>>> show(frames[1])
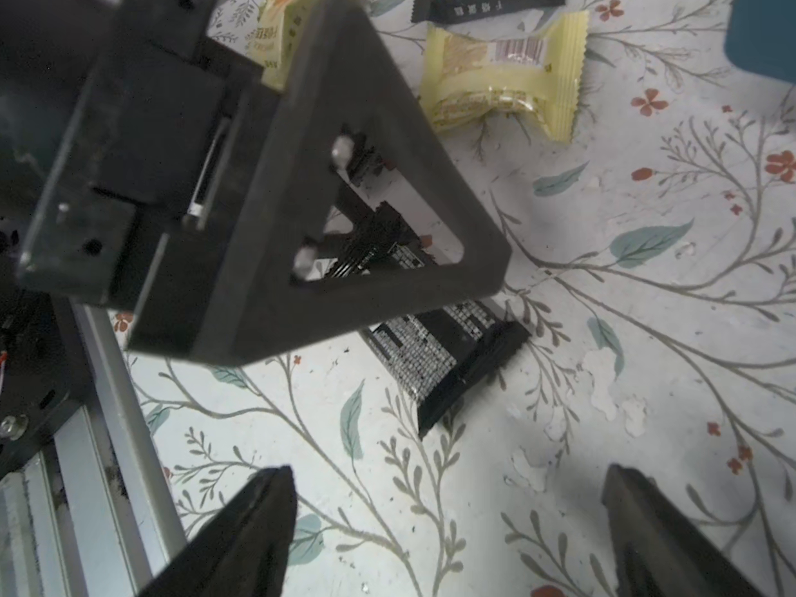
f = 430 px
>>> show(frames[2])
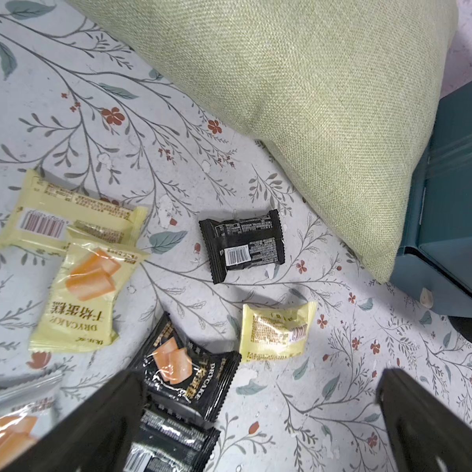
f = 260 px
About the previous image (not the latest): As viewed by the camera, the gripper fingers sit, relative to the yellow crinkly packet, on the left.
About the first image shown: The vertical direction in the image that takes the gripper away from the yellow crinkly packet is down.
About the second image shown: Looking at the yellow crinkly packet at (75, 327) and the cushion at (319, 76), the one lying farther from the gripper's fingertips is the cushion.
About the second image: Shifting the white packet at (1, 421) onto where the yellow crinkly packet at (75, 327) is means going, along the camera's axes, 3 cm to the right, 5 cm up and 1 cm forward.
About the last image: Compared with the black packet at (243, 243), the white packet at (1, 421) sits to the left in the photo.
